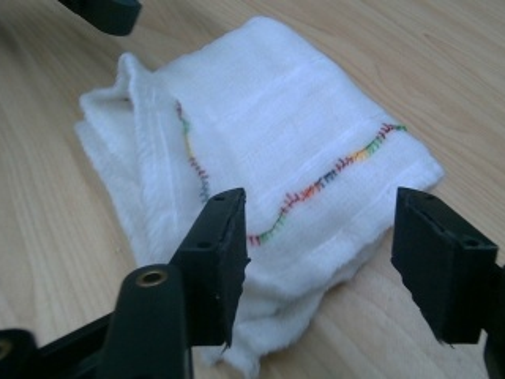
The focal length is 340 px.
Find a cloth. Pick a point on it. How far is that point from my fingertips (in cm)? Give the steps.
Where the fingertips would meet: at (318, 209), depth ≈ 11.2 cm
Cloth: at (251, 117), depth ≈ 16.0 cm
Ahead = object depth - fingertip depth = 16.0 - 11.2 = 4.8 cm
Right of the fingertips ≈ -2.7 cm
Down from the fingertips ≈ -4.0 cm
Total distance = √(ahead² + right² + down²) = √(4.8² + (-2.7)² + (-4.0)²) = 6.8 cm
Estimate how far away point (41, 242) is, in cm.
14.9
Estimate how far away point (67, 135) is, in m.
0.18
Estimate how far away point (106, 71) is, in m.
0.21
